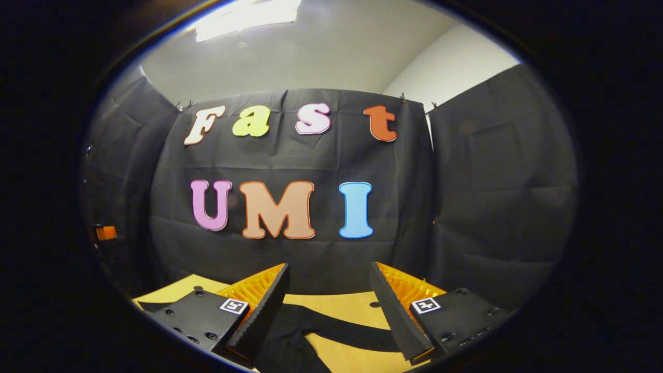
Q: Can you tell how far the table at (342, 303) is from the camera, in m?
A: about 0.659 meters
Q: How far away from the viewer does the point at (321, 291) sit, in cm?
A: about 73.5 centimeters
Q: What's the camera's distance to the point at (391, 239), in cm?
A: about 78.2 centimeters
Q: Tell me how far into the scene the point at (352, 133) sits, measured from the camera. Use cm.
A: about 83.2 centimeters
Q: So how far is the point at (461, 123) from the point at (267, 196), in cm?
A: about 115.2 centimeters
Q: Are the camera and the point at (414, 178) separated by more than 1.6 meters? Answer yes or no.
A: no
